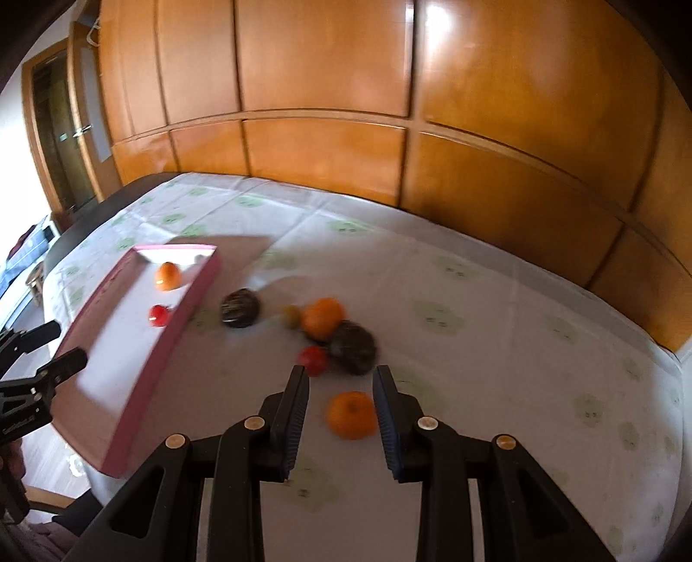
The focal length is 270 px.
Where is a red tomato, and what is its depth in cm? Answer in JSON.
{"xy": [313, 358], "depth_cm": 22.3}
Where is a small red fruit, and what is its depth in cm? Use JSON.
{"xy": [159, 313], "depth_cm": 24.8}
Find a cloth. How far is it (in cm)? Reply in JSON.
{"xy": [498, 346], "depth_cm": 25.4}
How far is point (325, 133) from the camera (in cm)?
41.1
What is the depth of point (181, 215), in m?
0.441
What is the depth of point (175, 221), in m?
0.429
